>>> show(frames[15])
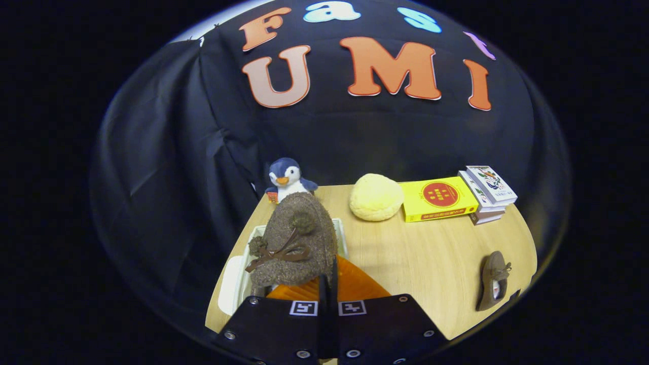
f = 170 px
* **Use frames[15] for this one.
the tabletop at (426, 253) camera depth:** 36.4 centimetres
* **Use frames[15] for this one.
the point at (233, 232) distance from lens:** 89.6 centimetres
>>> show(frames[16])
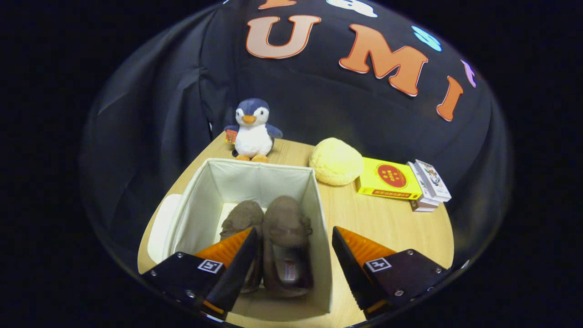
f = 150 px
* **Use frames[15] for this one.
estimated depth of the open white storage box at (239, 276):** 22.1 centimetres
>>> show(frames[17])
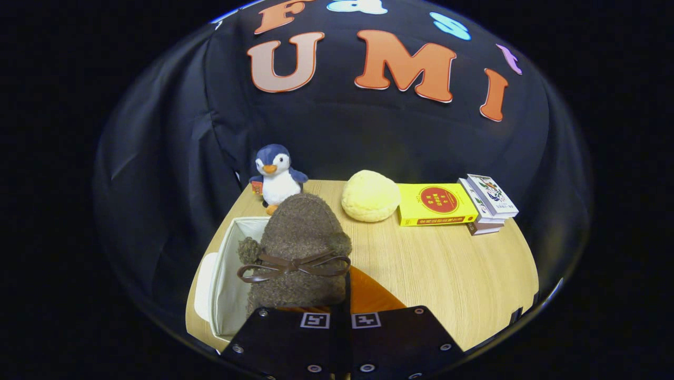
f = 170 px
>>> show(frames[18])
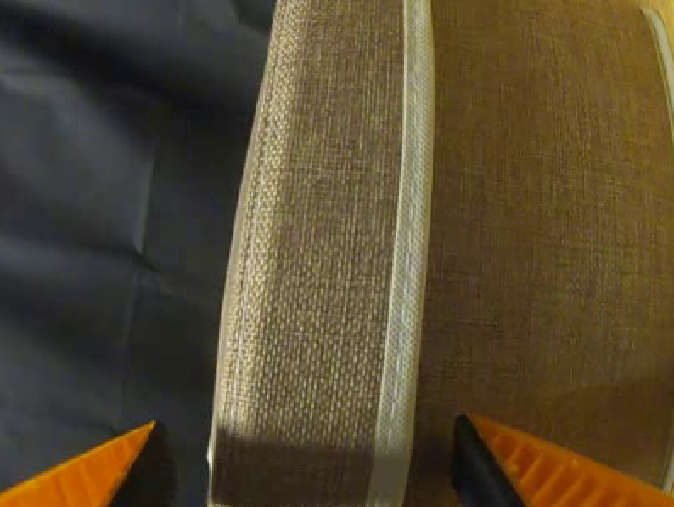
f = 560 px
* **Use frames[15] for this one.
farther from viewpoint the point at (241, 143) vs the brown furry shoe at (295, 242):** the point at (241, 143)
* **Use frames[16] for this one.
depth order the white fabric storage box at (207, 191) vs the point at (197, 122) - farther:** the point at (197, 122)
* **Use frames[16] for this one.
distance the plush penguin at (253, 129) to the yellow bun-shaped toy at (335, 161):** 25.7 centimetres
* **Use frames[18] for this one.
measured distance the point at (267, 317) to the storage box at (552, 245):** 9.4 centimetres
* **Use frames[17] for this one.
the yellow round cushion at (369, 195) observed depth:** 43.3 centimetres
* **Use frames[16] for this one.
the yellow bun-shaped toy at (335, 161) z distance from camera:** 39.0 centimetres
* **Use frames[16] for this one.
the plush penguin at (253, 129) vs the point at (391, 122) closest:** the plush penguin at (253, 129)
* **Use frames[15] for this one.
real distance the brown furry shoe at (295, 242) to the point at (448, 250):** 45.4 centimetres
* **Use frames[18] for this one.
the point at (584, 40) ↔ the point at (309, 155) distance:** 13.0 centimetres
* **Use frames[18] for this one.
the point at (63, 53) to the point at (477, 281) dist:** 110.7 centimetres
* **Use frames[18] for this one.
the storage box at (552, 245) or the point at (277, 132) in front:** the point at (277, 132)
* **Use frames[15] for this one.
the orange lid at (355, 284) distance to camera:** 9.2 centimetres
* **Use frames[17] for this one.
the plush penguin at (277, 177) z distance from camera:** 46.6 centimetres
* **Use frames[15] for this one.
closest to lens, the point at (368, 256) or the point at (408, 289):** the point at (408, 289)
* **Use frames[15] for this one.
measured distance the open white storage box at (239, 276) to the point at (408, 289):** 36.1 centimetres
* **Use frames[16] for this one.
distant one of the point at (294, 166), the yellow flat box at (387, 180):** the yellow flat box at (387, 180)
